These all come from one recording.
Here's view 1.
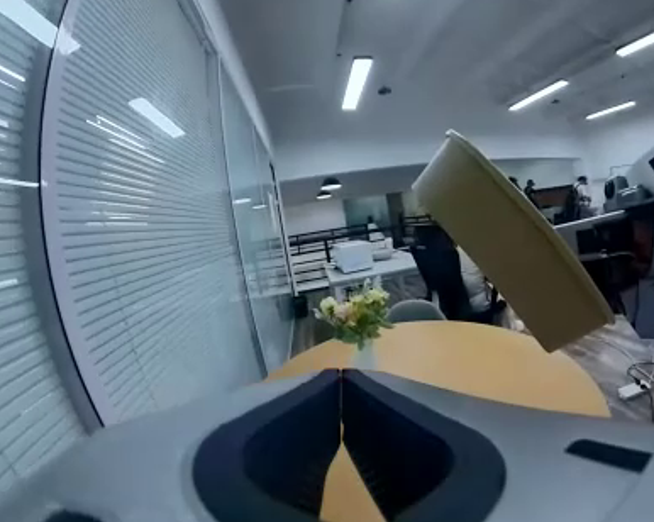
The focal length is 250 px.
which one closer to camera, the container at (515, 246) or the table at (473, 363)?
the container

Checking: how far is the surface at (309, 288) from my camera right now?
16.4 ft

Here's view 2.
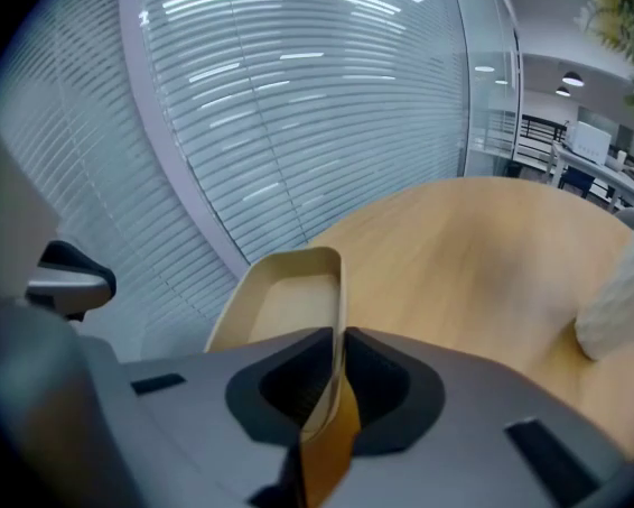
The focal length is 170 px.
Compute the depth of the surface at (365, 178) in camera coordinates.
1.5 ft

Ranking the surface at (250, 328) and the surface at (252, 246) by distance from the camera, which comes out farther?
the surface at (252, 246)

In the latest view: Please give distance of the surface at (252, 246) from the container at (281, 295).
0.8 ft

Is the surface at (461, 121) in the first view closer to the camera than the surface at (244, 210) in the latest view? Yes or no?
no

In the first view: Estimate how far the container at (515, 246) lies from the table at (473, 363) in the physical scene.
2.7 ft

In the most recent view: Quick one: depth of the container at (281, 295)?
0.6 ft

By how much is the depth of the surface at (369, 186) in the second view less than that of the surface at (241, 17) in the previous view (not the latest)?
5.4 ft

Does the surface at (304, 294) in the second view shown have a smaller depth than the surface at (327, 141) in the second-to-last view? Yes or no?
yes

